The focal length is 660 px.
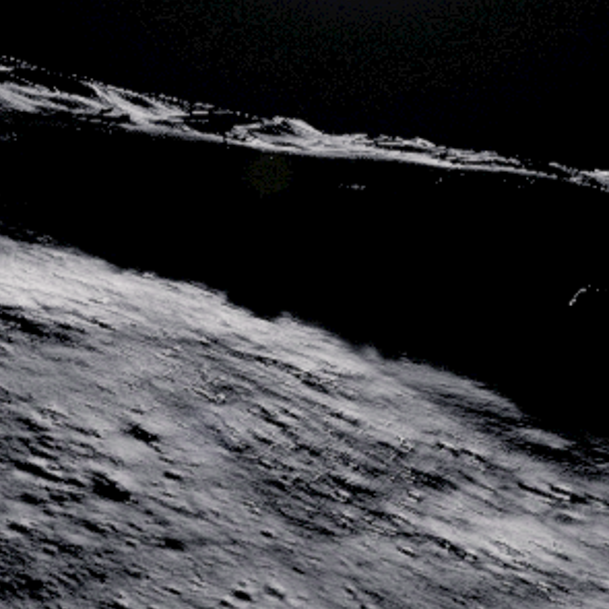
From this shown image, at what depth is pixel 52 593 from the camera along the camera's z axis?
1312 cm

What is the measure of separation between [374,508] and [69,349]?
12.2m

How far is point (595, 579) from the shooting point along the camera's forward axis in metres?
18.8

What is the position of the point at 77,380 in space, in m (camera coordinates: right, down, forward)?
(-7.65, 2.56, 21.53)

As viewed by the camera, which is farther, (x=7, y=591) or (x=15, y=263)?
(x=15, y=263)

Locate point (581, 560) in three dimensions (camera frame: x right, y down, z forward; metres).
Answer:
(7.64, 7.17, 19.59)

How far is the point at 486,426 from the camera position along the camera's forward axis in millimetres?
27256

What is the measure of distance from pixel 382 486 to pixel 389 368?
10.9 m

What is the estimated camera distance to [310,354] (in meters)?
30.1

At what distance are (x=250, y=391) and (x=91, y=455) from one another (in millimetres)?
7587

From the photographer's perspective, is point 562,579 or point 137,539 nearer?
point 137,539

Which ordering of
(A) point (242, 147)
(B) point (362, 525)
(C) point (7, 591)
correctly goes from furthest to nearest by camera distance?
(A) point (242, 147)
(B) point (362, 525)
(C) point (7, 591)

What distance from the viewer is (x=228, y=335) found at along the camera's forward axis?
2965 centimetres

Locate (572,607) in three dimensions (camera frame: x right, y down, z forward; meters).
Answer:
(6.53, 7.49, 17.26)

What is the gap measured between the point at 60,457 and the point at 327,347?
16336mm

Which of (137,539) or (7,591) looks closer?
(7,591)

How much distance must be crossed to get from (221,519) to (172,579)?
2549 millimetres

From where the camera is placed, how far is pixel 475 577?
17.4 meters

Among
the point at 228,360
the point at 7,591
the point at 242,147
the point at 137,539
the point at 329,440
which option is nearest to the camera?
the point at 7,591

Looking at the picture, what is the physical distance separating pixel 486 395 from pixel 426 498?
1044 centimetres

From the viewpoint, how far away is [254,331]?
3129 centimetres

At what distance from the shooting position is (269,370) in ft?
87.8

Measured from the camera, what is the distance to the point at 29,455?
17140 millimetres
